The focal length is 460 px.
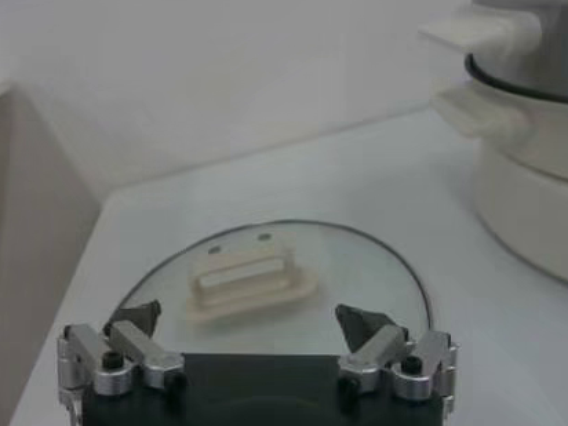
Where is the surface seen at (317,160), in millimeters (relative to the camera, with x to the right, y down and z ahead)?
(43, -70, 608)

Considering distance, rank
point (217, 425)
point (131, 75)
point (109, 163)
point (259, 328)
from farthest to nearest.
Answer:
point (109, 163) → point (131, 75) → point (259, 328) → point (217, 425)

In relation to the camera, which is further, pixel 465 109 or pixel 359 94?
pixel 359 94

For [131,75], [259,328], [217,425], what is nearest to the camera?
[217,425]

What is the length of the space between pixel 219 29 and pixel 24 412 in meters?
0.481

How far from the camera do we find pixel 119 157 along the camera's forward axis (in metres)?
0.649

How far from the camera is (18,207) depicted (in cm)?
66.2

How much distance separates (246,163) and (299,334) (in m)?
0.334

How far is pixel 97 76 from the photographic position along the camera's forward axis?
0.587 m

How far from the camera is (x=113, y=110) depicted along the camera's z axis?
0.613m

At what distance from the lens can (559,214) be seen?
334 mm

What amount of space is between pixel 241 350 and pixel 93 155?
42.0 cm

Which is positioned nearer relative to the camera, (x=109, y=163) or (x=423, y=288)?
(x=423, y=288)

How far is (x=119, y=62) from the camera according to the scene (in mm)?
582

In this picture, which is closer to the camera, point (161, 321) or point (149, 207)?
point (161, 321)

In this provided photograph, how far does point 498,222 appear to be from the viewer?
1.313 ft

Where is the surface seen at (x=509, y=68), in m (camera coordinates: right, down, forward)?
(0.149, -0.096, 0.316)

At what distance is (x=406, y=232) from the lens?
0.453 meters

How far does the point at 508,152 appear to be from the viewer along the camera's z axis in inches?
13.77

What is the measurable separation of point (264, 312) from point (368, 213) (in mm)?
167

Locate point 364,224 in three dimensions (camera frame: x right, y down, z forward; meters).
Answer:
(0.081, 0.011, 0.477)

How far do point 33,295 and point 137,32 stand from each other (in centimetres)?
48.5

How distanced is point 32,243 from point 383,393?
70.0 centimetres
